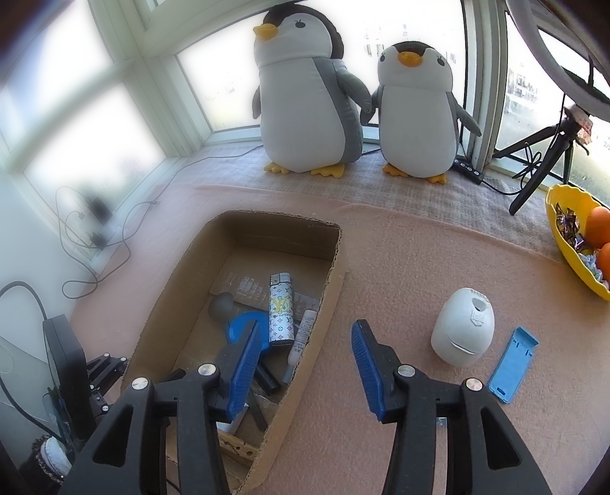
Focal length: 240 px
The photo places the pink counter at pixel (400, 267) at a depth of 25cm.
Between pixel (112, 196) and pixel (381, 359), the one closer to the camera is pixel (381, 359).
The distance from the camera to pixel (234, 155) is 50cm.
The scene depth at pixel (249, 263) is 29cm.
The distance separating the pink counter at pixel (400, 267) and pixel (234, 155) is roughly 45cm.
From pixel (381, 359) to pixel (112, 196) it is 69cm.
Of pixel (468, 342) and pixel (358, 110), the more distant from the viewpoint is pixel (358, 110).
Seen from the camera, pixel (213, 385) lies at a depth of 7cm.
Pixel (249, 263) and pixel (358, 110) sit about 29cm from each other.
